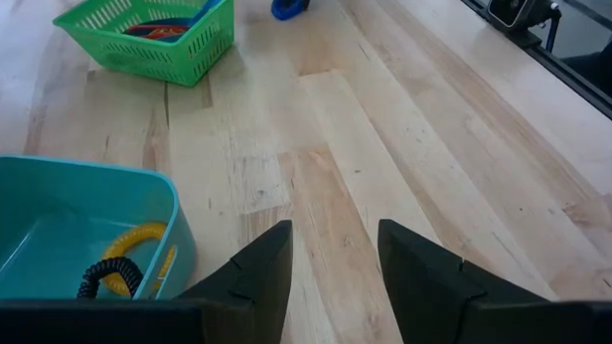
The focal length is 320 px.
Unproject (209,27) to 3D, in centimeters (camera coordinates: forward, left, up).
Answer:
(31.1, 9.3, 13.9)

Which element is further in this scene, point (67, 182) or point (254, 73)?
point (254, 73)

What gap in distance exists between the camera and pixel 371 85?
31.1 cm

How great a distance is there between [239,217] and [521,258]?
0.616ft

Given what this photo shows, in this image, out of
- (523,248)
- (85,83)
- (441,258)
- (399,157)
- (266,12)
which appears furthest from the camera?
(266,12)

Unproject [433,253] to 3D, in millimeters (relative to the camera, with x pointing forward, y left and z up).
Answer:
(79, -31, -20)

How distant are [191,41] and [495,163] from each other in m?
0.278

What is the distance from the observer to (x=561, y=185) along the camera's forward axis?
0.230 m

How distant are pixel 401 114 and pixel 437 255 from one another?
0.737 ft

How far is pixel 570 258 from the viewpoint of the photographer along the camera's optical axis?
0.651 feet

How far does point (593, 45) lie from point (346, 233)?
215.6cm

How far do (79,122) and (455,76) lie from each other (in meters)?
0.364

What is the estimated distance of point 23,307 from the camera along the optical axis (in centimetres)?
3.4

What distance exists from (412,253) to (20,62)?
1.622ft

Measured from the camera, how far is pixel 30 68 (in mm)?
370

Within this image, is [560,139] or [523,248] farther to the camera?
[560,139]

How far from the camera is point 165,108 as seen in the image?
0.310 m

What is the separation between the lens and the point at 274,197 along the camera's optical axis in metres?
0.240

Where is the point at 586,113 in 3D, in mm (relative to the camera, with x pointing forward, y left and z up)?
(270, -239, 49)

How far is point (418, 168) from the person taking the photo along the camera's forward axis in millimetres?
247

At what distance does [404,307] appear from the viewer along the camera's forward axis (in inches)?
3.30

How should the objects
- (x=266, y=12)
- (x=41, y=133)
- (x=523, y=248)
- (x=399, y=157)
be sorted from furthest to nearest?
(x=266, y=12) → (x=41, y=133) → (x=399, y=157) → (x=523, y=248)
